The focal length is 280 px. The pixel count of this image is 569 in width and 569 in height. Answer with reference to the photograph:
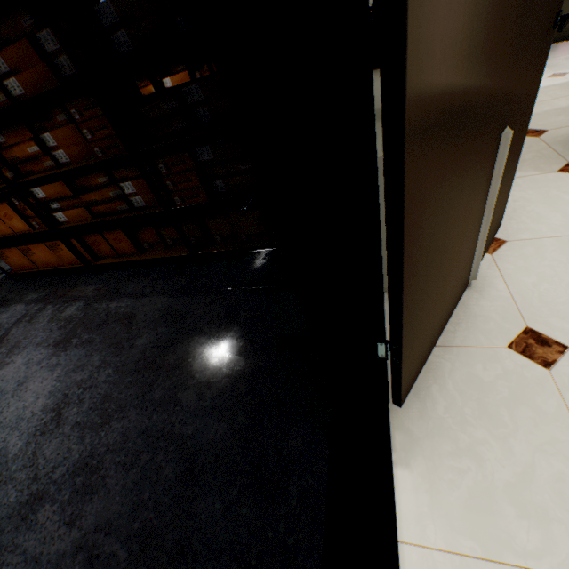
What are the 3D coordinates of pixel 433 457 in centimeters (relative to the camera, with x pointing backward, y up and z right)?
(-106, -65, 56)

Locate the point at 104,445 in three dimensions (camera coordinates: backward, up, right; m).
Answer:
(-1.46, -0.83, -0.92)

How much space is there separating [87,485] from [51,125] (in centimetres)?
220

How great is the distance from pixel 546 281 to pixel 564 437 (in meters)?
0.81

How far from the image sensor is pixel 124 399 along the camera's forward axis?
1.64 m

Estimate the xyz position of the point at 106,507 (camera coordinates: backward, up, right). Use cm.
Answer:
(-124, -97, -78)

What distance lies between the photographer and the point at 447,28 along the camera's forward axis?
49 cm

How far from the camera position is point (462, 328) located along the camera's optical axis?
1.40 m

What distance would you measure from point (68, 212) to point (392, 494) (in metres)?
2.93

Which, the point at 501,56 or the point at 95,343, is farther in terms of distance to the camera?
the point at 95,343

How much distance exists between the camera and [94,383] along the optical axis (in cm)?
179

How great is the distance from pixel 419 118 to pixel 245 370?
54.2 inches

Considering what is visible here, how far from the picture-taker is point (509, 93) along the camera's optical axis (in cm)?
95

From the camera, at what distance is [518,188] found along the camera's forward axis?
2057 millimetres

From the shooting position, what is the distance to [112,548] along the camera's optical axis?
1.13m

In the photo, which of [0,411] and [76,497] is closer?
[76,497]

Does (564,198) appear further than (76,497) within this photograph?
Yes

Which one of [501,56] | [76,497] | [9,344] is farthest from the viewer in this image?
[9,344]

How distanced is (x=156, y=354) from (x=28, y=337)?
139cm

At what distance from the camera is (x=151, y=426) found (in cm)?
147

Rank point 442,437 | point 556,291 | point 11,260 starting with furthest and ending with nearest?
1. point 11,260
2. point 556,291
3. point 442,437

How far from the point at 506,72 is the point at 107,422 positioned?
225 centimetres

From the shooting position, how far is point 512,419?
1.08 meters
